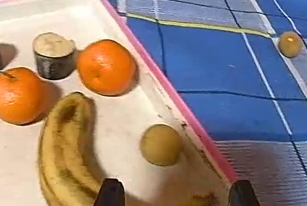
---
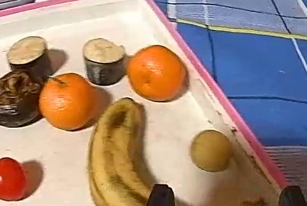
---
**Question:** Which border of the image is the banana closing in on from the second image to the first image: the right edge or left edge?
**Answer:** left edge

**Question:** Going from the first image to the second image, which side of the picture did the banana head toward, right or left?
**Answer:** right

